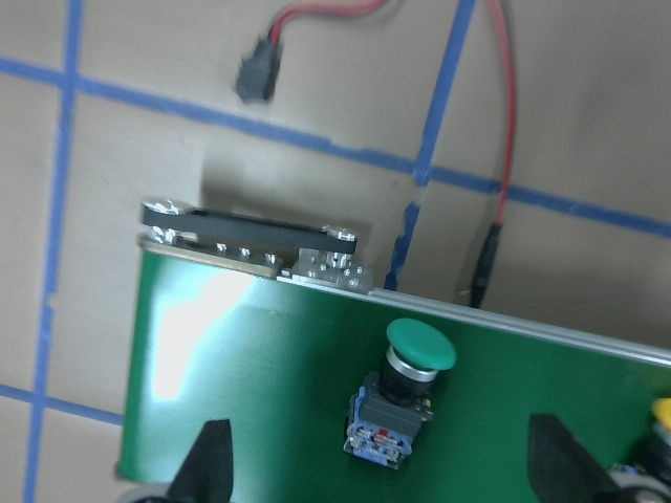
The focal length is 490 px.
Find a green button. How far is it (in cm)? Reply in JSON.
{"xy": [415, 341], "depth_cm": 25.5}
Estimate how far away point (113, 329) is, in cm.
36.2
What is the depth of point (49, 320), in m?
0.363
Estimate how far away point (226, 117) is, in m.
0.322
